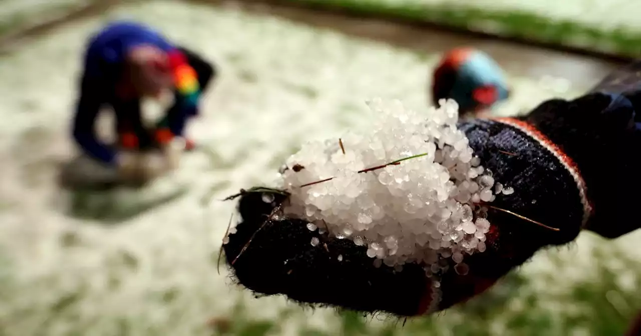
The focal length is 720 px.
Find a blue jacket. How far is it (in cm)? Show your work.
Pixel: (107, 80)
Edge pixels: (89, 154), (131, 22)
Apparent size = √((131 − 89)² + (154 − 22)²) = 139 px
Physical size ≈ 66.0 cm
Distance = focal length × physical size / apparent size = 720 × 66.0 / 139 = 341.9 cm
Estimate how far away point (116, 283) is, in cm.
318.2
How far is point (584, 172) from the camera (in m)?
2.04
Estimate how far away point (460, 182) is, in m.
1.92
